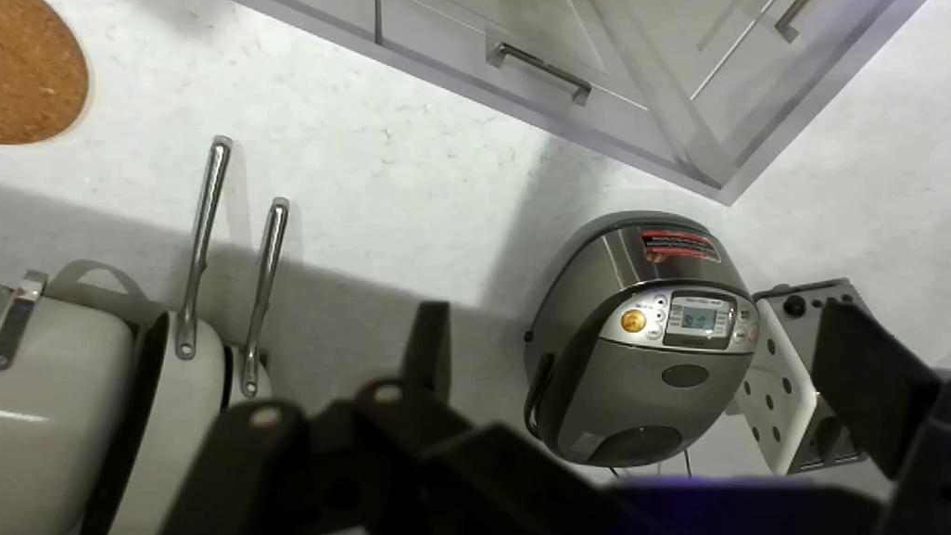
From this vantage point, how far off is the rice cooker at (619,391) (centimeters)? 78.0cm.
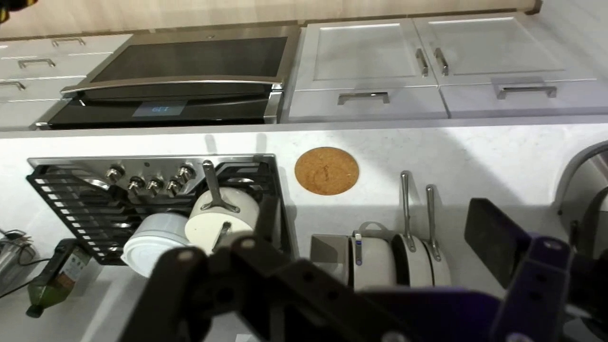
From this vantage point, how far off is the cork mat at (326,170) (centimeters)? 98.0cm.
